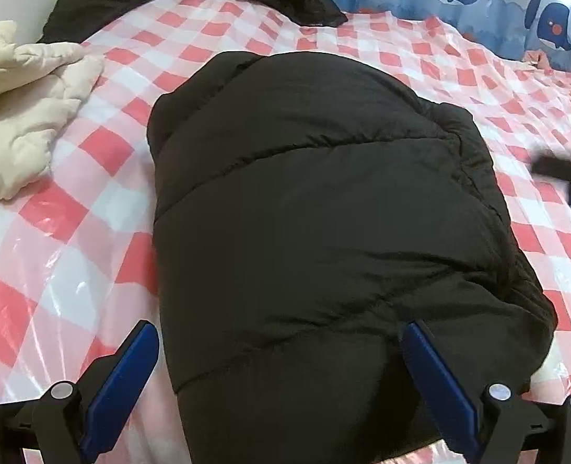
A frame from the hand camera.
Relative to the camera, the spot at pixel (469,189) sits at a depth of 177 millimeters.
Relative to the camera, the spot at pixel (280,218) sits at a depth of 147 millimeters.
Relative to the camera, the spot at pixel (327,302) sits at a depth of 121 millimeters.
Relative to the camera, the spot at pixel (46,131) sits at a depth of 230 millimeters.
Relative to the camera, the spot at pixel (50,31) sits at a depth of 475 millimeters.
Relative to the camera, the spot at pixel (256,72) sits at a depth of 229 millimeters.
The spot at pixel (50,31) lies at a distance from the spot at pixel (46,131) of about 526 millimeters.
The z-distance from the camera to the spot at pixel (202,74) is 274 millimeters.
